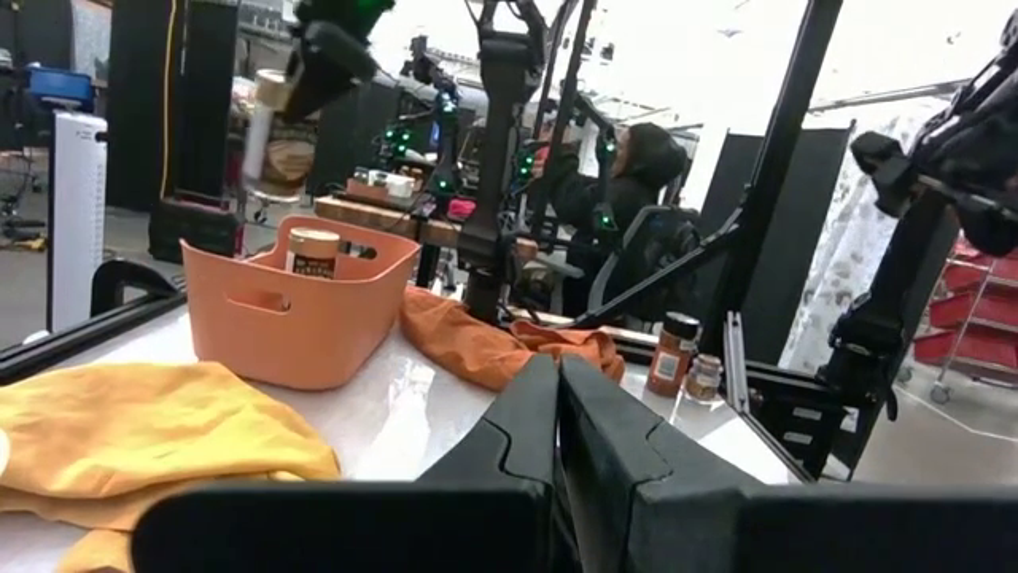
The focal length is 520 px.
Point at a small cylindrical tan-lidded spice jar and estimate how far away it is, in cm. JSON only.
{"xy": [312, 252], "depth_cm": 54.9}
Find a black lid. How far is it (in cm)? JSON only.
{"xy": [679, 325], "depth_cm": 67.2}
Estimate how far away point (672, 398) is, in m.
0.685
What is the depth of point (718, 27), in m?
4.276
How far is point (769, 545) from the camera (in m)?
0.036
